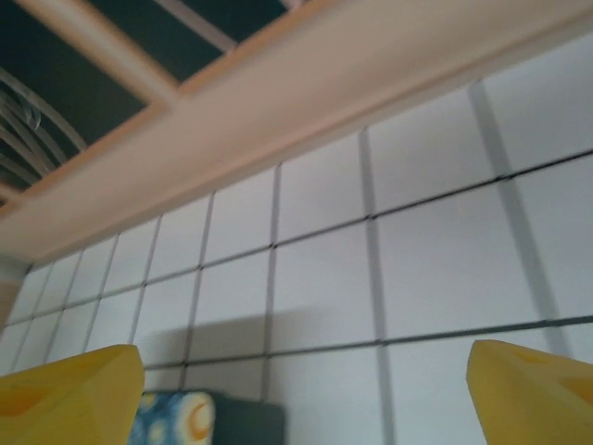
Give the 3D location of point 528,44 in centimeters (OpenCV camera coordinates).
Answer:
(18.2, -14.3, 28.4)

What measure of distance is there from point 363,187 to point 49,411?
0.926 feet

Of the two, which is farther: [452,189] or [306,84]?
[306,84]

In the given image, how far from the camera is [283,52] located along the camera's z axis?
1.057 feet

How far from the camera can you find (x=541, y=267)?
0.21 m

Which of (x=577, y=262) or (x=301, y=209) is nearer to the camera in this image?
(x=577, y=262)

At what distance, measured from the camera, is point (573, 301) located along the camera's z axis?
0.20m

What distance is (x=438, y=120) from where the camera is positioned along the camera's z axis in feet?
0.99

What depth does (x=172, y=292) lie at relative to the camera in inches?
16.09

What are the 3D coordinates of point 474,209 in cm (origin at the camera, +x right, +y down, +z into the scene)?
(12.4, -1.2, 25.3)

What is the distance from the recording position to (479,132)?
0.28 metres

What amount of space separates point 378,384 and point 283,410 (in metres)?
0.08

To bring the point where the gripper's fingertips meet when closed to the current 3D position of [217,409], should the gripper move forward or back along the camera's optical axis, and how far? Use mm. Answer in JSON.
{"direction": "forward", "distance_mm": 128}

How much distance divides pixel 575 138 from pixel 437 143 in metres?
0.09

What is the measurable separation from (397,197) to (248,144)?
194 millimetres

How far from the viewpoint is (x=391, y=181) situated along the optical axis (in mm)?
304

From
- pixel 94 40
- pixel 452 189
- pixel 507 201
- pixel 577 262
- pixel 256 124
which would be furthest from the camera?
pixel 256 124

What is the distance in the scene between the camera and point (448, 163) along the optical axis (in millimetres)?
280

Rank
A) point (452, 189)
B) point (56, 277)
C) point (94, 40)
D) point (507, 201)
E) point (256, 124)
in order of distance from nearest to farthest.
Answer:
point (507, 201), point (452, 189), point (94, 40), point (256, 124), point (56, 277)

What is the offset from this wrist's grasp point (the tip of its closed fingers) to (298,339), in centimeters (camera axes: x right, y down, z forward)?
(0.0, 5.5, 19.6)

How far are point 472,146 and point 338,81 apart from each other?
0.451 ft

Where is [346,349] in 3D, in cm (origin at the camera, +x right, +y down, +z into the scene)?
(3.6, 8.9, 26.3)

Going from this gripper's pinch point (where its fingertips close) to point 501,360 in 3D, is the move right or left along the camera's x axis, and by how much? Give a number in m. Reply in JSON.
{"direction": "right", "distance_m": 0.041}

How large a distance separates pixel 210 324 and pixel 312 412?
13.9 cm

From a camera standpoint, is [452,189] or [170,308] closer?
[452,189]

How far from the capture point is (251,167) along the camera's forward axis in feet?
1.38

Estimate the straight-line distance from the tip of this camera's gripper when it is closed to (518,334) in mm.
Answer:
171
